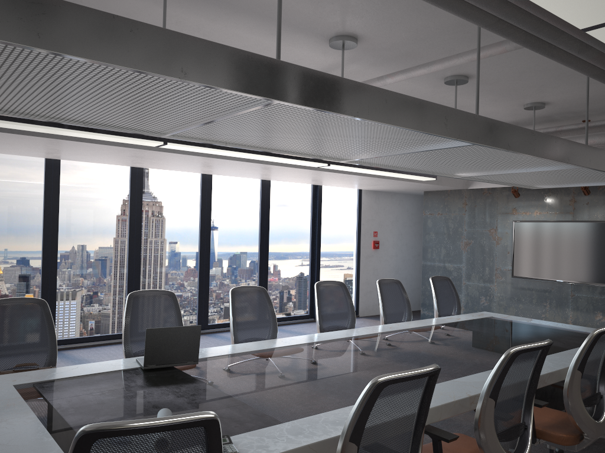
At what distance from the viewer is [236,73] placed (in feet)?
7.59

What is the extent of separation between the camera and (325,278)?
392 inches

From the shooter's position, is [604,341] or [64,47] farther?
[604,341]

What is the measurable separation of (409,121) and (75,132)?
9.25 feet

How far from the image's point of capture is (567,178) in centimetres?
550

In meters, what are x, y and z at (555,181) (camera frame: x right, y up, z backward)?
(2.80, 0.50, -5.81)

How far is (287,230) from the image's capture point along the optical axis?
9465mm

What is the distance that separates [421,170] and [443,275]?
5.25 m

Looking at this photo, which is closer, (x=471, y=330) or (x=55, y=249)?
(x=471, y=330)

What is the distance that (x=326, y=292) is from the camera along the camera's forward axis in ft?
17.9

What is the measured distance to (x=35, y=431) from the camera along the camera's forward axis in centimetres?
236

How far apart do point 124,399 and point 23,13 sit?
6.47 feet

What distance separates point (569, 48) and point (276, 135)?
6.04 ft

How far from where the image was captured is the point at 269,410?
2.72m

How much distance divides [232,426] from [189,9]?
3.05 meters

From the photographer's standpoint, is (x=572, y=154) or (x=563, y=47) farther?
(x=572, y=154)

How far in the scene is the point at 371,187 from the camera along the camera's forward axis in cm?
989

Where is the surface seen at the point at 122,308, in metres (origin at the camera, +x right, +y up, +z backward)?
(-2.62, -1.20, -7.62)

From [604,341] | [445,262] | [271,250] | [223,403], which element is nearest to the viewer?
[223,403]

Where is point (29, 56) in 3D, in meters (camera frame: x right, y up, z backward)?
(-1.02, 0.64, -1.96)

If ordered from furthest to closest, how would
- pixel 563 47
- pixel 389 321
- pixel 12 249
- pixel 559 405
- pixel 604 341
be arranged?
pixel 12 249, pixel 389 321, pixel 559 405, pixel 604 341, pixel 563 47

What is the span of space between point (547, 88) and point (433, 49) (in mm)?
1920

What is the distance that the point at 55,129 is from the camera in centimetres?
424
